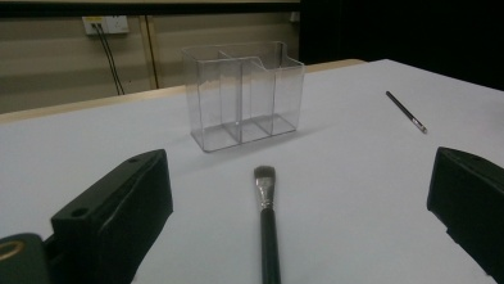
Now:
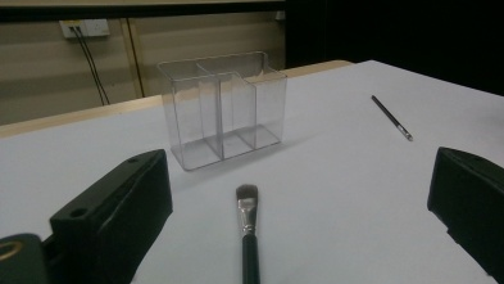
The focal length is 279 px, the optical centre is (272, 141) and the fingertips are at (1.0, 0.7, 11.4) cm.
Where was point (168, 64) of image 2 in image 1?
[192, 49]
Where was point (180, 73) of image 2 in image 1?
[203, 56]
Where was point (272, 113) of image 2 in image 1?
[289, 104]
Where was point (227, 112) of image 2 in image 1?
[246, 102]
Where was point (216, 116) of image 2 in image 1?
[236, 102]
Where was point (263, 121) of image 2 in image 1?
[280, 111]
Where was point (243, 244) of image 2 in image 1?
[261, 217]
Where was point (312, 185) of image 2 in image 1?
[327, 170]
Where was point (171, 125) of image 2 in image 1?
[192, 108]
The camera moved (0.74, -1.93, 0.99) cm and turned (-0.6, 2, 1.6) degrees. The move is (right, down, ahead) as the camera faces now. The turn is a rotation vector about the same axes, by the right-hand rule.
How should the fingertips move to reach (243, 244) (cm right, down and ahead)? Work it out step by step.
Match in image 1: (261, 217)
Lens distortion: small
Without the rotation = (261, 217) rotated by (0.6, -2, -1.6) degrees = (253, 214)
Parallax in y = 214 − 244 = -30 px
Pixels from centre = 214 − 141 = 73 px
Depth = (focal length × move down − pixels from centre × move ahead) ÷ parallax = (279 × (-1.93) − 73 × 0.99) ÷ (-30) = (-538.47 − 72.27) ÷ (-30) = -610.74 ÷ (-30) = 20.4 cm
Right of the camera = (x − centre x) × depth ÷ focal length = (243 − 272) × 20.4 ÷ 279 = -2.1 cm
Down from the camera = (y − centre y) × depth ÷ focal length = (244 − 141) × 20.4 ÷ 279 = 7.5 cm
From the fingertips = (right, down, depth) − fingertips = (-2.1, 7.5, 20.4) − (1.0, 0.7, 11.4) = (-3.1, 6.8, 9.0) cm
Between the fingers? no
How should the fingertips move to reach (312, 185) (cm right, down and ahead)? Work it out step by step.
Match in image 1: (327, 170)
Lens distortion: small
Without the rotation = (327, 170) rotated by (0.6, -2, -1.6) degrees = (318, 165)
Parallax in y = 165 − 185 = -20 px
Pixels from centre = 165 − 141 = 24 px
Depth = (focal length × move down − pixels from centre × move ahead) ÷ parallax = (279 × (-1.93) − 24 × 0.99) ÷ (-20) = (-538.47 − 23.76) ÷ (-20) = -562.23 ÷ (-20) = 28.1 cm
Right of the camera = (x − centre x) × depth ÷ focal length = (312 − 272) × 28.1 ÷ 279 = 4.0 cm
Down from the camera = (y − centre y) × depth ÷ focal length = (185 − 141) × 28.1 ÷ 279 = 4.4 cm
From the fingertips = (right, down, depth) − fingertips = (4.0, 4.4, 28.1) − (1.0, 0.7, 11.4) = (3.0, 3.7, 16.7) cm
Between the fingers? no
